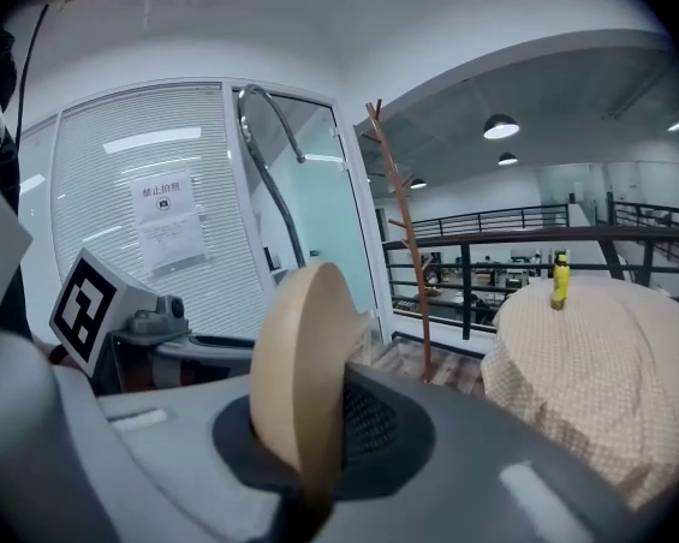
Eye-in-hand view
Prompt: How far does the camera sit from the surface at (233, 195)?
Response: It's 920mm away.

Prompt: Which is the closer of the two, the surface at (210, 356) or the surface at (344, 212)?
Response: It's the surface at (210, 356).

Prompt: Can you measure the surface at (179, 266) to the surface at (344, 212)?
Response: Around 1403mm, point to point.

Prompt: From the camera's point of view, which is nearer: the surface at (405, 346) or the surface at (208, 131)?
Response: That's the surface at (208, 131).

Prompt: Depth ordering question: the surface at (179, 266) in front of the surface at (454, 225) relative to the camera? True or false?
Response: true

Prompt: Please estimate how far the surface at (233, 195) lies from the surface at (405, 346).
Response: That's roughly 1943mm.

